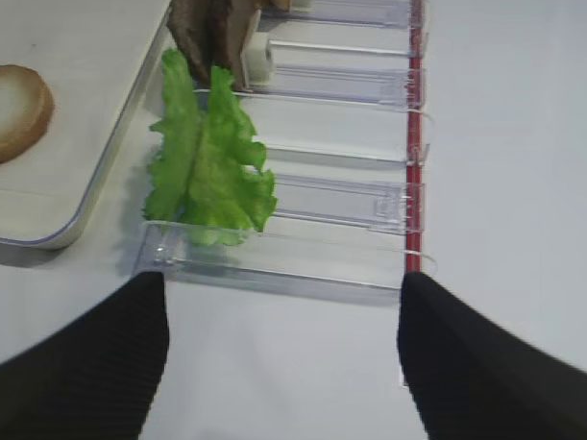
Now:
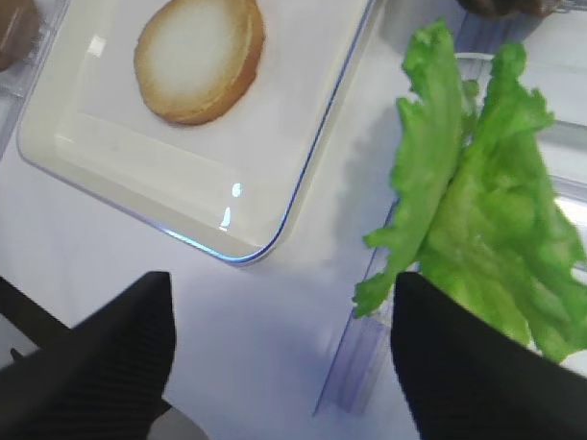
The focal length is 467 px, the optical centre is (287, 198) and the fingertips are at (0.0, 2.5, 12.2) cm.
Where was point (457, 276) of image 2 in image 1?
[209, 213]
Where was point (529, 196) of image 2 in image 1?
[231, 117]
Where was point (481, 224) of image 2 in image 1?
[214, 152]
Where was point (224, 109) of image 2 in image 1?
[17, 152]
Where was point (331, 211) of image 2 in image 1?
[119, 213]
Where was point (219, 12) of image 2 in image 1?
[14, 86]
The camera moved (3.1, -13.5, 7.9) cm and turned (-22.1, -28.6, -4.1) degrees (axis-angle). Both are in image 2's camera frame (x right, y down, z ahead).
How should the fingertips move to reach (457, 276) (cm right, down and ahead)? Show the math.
Match in image 1: (209, 213)
Lens distortion: small
Corrected for the turn = (209, 213) rotated by (22.1, 28.6, 4.1) degrees = (461, 21)
Disparity in y = 21 - 276 = -255 px
Pixels from centre = 21 - 198 = -177 px
Depth = (focal length * move down - pixels from centre * move ahead) / disparity = (467 * (-13.5) - (-177) * 7.9) / (-255) = (-6304.5 - (-1398.3)) / (-255) = -4906.2 / (-255) = 19.2 cm
Right of the camera = (x - centre x) * depth / focal length = (457 - 287) * 19.2 / 467 = 7.0 cm
Down from the camera = (y - centre y) * depth / focal length = (276 - 198) * 19.2 / 467 = 3.2 cm
Offset = (right, down, depth) - fingertips = (7.0, 3.2, 19.2) - (0.0, 2.5, 12.2) = (7.0, 0.7, 7.0) cm
Between the fingers? no
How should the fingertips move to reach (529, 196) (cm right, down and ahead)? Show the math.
Match in image 1: (231, 117)
Lens distortion: small
Corrected for the turn = (231, 117) rotated by (22.1, 28.6, 4.1) degrees = (504, -109)
Disparity in y = -109 - 196 = -305 px
Pixels from centre = -109 - 198 = -307 px
Depth = (focal length * move down - pixels from centre * move ahead) / disparity = (467 * (-13.5) - (-307) * 7.9) / (-305) = (-6304.5 - (-2425.3)) / (-305) = -3879.2 / (-305) = 12.7 cm
Right of the camera = (x - centre x) * depth / focal length = (529 - 287) * 12.7 / 467 = 6.6 cm
Down from the camera = (y - centre y) * depth / focal length = (196 - 198) * 12.7 / 467 = -0.1 cm
Offset = (right, down, depth) - fingertips = (6.6, -0.1, 12.7) - (0.0, 2.5, 12.2) = (6.6, -2.6, 0.5) cm
Between the fingers? no
